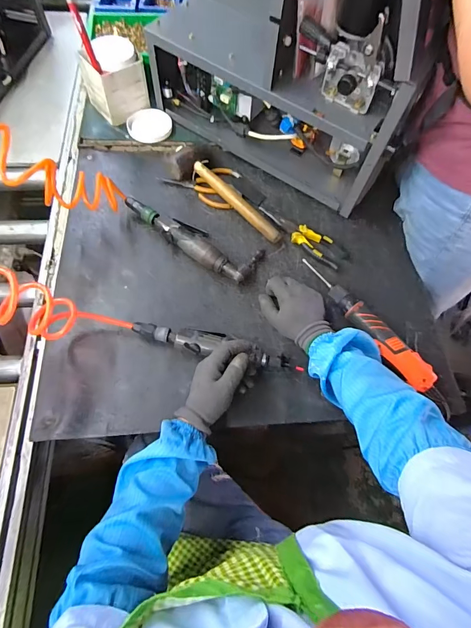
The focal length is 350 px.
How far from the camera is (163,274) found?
66.1 centimetres

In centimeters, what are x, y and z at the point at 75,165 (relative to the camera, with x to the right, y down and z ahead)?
(-36.0, -33.3, 77.4)

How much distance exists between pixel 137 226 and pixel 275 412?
45.1 cm

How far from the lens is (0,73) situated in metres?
0.821

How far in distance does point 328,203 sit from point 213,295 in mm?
318

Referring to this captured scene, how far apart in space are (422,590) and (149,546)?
11.51 inches

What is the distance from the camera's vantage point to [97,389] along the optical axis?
1.839ft

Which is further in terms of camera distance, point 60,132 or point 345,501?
point 345,501

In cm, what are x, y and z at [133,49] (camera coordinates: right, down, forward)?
(-21.4, -55.6, 72.6)

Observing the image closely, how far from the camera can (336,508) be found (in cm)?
117.4

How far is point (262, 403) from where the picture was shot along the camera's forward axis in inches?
22.27

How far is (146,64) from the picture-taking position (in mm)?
734

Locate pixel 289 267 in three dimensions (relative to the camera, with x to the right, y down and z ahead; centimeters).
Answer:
(10.7, -9.3, 68.4)

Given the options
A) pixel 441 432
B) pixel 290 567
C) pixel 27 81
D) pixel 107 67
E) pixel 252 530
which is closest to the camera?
pixel 290 567

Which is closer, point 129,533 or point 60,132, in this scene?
point 129,533

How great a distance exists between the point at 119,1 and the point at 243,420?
116.0cm

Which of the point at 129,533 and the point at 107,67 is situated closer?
the point at 129,533

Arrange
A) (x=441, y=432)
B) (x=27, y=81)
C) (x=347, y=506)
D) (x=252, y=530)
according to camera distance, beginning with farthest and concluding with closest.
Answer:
(x=347, y=506) → (x=27, y=81) → (x=252, y=530) → (x=441, y=432)

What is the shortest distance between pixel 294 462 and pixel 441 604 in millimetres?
1066

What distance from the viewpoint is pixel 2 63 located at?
32.68 inches

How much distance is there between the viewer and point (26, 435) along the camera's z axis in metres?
0.541

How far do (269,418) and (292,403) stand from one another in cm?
4.9

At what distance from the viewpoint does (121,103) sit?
768 millimetres
